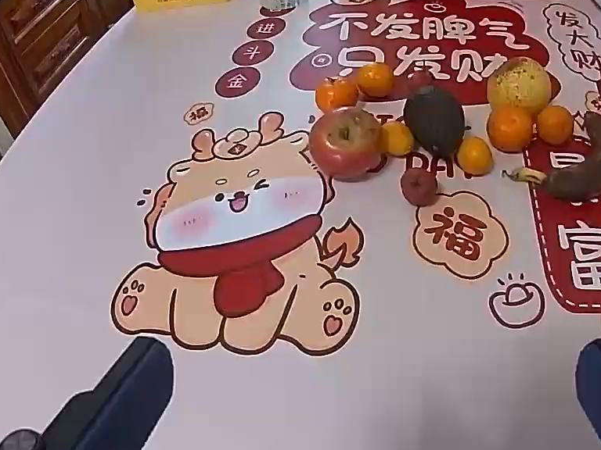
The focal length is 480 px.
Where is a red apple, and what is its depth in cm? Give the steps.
Pixel: (343, 137)
Endpoints: (345, 107), (345, 180)
Apparent span = 180 - 107 = 73 px
True span ≈ 6.4 cm
Depth = focal length × true span / apparent span = 480 × 6.4 / 73 = 42.1 cm
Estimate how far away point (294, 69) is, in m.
0.570
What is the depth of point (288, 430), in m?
0.298
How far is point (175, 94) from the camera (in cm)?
55.0
